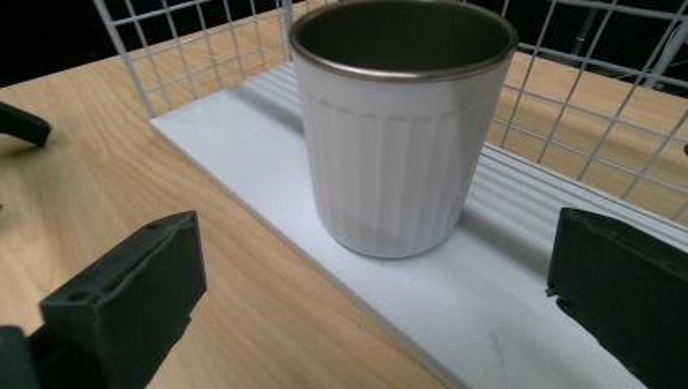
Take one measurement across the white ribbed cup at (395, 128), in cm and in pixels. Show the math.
Actual span ≈ 7.6 cm
Opposite edges: (304, 128), (487, 128)
Span in pixels = 487 - 304 = 183 px
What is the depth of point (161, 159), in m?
0.27
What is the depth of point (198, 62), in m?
0.40
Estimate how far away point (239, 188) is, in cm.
23.4
